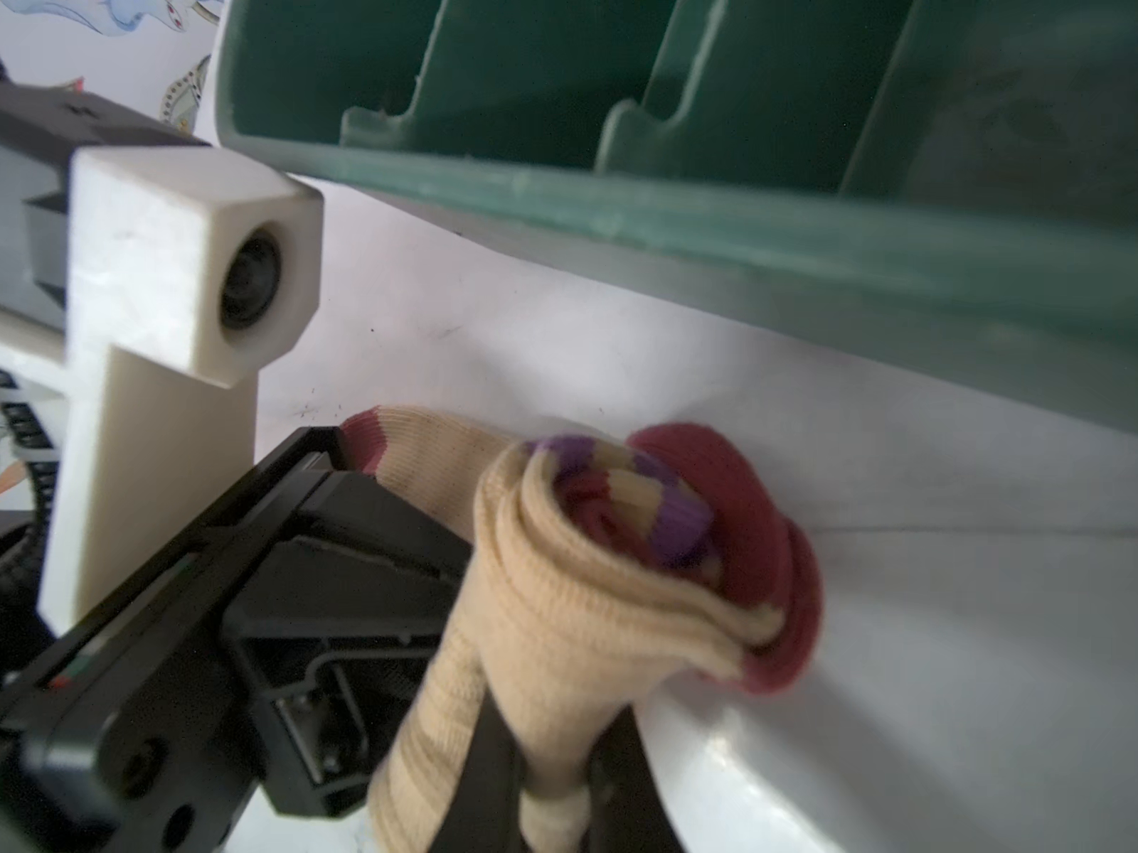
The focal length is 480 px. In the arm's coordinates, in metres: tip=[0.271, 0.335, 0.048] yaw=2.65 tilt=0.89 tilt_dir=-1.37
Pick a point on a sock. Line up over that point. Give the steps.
Sock: pixel (554, 641)
Spot straight below the gripper: (545, 678)
Gap right in the image: about 0.022 m
Gap up in the image: about 0.015 m
Image right, in the arm's axes = (cos(yaw), sin(yaw)) = (cos(2.65), sin(2.65)) = (-0.882, 0.472)
Image up, in the arm's axes = (-sin(yaw), cos(yaw)) = (-0.472, -0.882)
Move = gap right * image right + gap up * image up = 0.022 * (-0.882, 0.472) + 0.015 * (-0.472, -0.882) = (-0.026, -0.003) m
Target = tip + move = (0.271, 0.335) + (-0.026, -0.003) = (0.245, 0.332) m
Distance to move = sqrt((-0.026)^2 + (-0.003)^2) = 0.026 m
Lined up before the move (within 0.02 m)? 0.026 >= 0.02, so no
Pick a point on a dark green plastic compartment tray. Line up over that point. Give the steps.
Dark green plastic compartment tray: pixel (644, 143)
Spot straight below the gripper: (545, 678)
Gap right in the image: about 0.041 m
Gap up in the image: about 0.072 m
Image right, in the arm's axes = (cos(yaw), sin(yaw)) = (cos(2.65), sin(2.65)) = (-0.882, 0.472)
Image up, in the arm's axes = (-sin(yaw), cos(yaw)) = (-0.472, -0.882)
Move = gap right * image right + gap up * image up = 0.041 * (-0.882, 0.472) + 0.072 * (-0.472, -0.882) = (-0.070, -0.044) m
Target = tip + move = (0.271, 0.335) + (-0.070, -0.044) = (0.201, 0.291) m
Distance to move = sqrt((-0.070)^2 + (-0.044)^2) = 0.083 m
Lined up before the move (within 0.02 m)? 0.083 >= 0.02, so no
